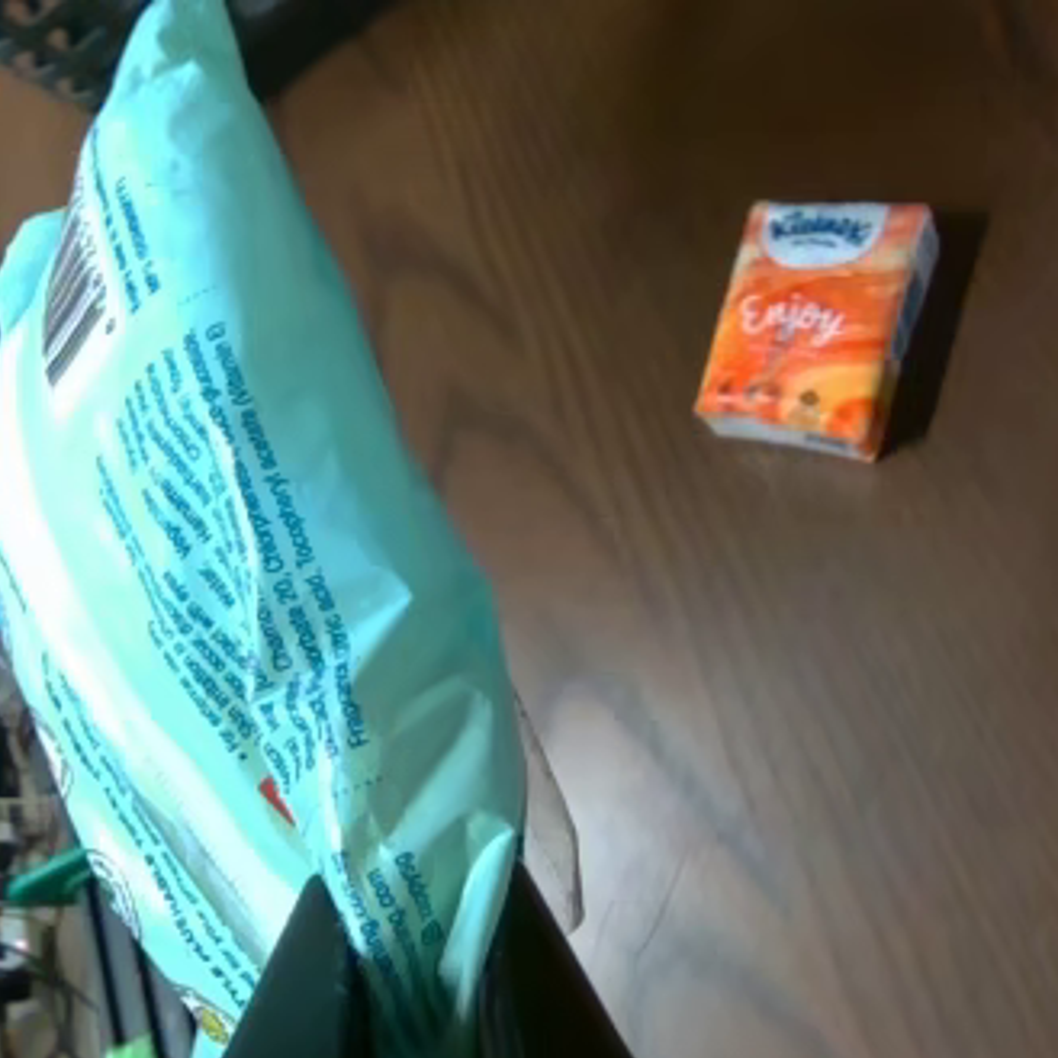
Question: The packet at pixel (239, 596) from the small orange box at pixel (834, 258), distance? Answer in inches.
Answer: around 11.0in

